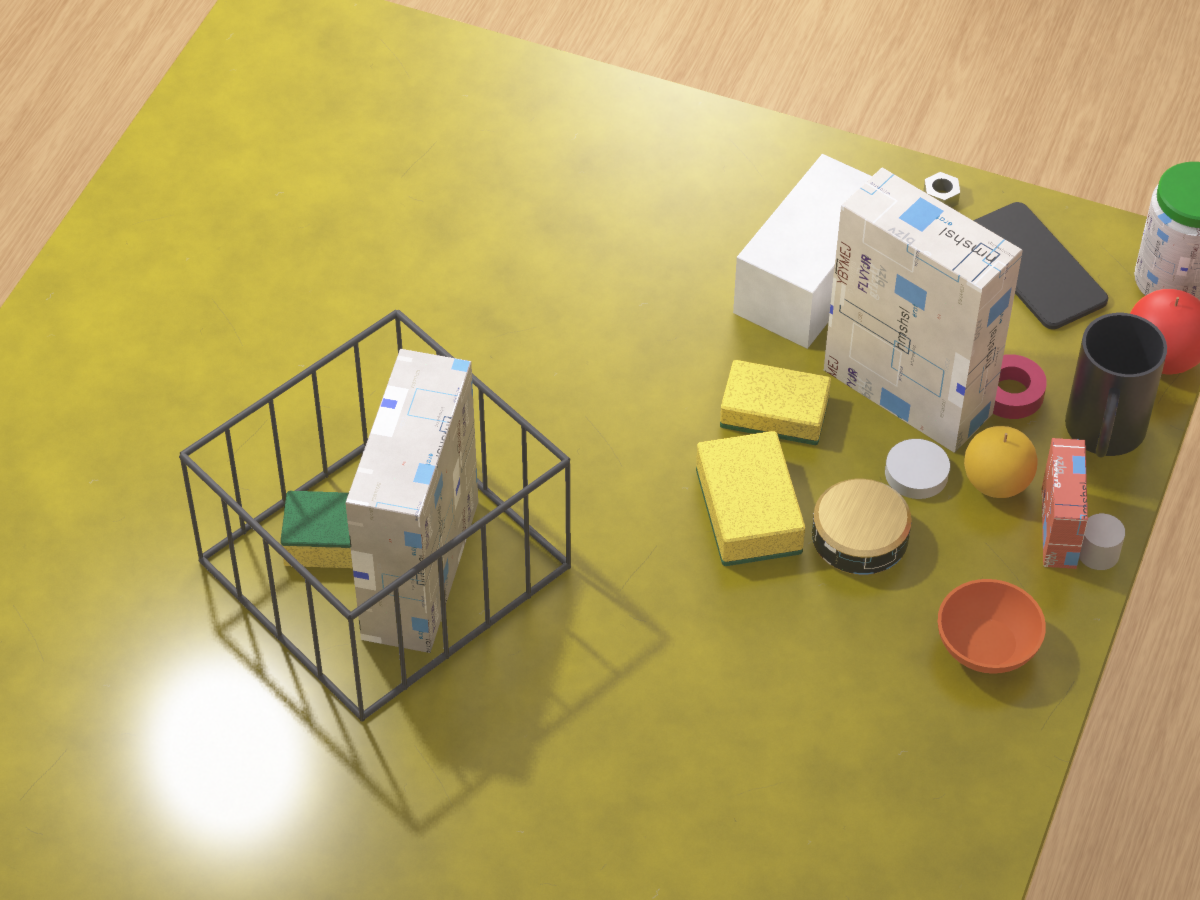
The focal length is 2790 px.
what depth is the box located at 796,255 at

approx. 2.55 m

How far does the camera sit from the cylinder located at 1102,542?

approx. 2.41 m

From the camera's point of view, which is nearer: the point at 196,85 or the sponge located at 750,498?

the sponge located at 750,498

What's the range from the camera to the point at 1083,408?

approx. 2.48 m

